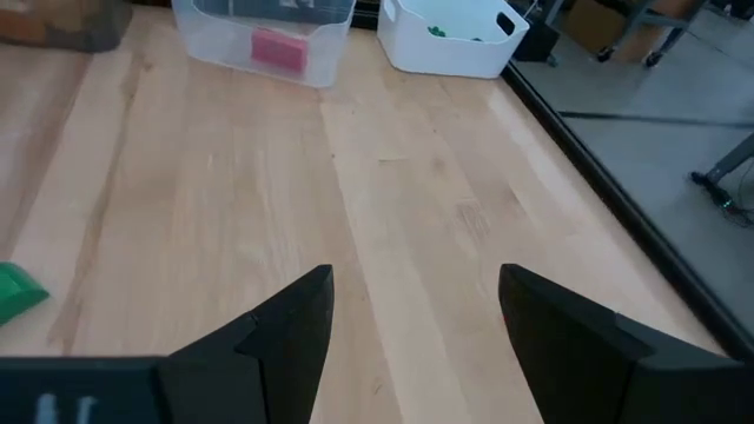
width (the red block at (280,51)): 3.4 cm.
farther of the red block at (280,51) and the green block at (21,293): The red block.
